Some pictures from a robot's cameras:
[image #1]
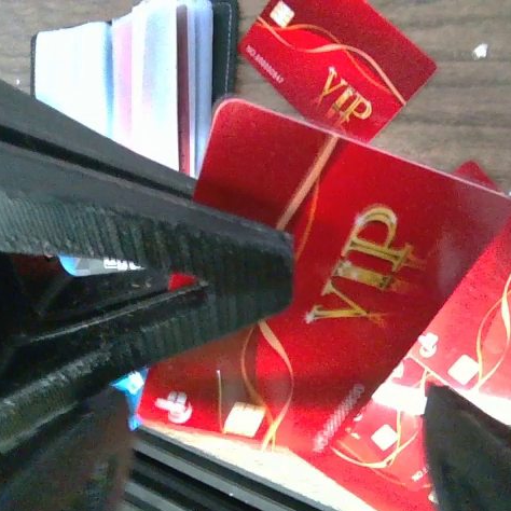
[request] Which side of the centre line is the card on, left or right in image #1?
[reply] Right.
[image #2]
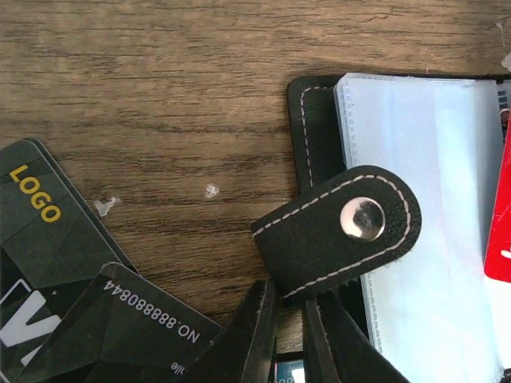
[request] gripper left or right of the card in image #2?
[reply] Right.
